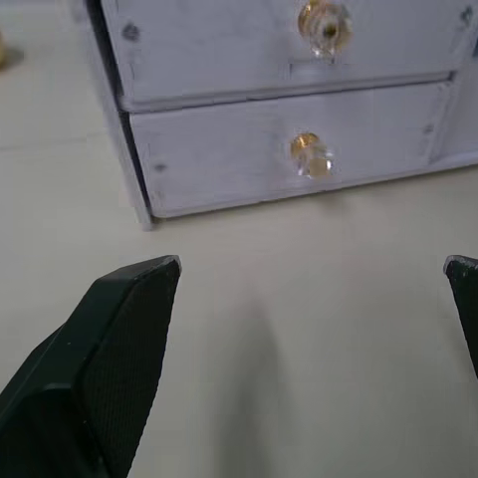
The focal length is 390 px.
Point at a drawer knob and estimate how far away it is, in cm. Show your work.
Pixel: (325, 27)
Opposite edges: (299, 28), (352, 28)
Apparent size = 352 - 299 = 53 px
Physical size ≈ 2.2 cm
Depth = focal length * physical size / apparent size = 390 * 2.2 / 53 = 16.2 cm
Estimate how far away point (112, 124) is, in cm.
16.3
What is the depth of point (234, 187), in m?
0.198
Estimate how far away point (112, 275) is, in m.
0.078
